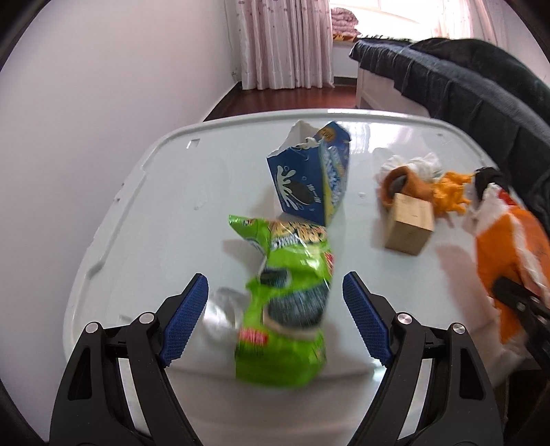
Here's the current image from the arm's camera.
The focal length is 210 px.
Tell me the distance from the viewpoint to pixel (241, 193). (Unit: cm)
Close to 22.6 cm.
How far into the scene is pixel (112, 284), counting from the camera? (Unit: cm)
It's about 16.0 cm away.
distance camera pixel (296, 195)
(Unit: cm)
I'd say 18.2 cm.
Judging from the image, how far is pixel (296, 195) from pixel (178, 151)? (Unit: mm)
236 mm
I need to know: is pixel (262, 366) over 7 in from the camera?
No
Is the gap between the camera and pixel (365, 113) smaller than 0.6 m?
Yes
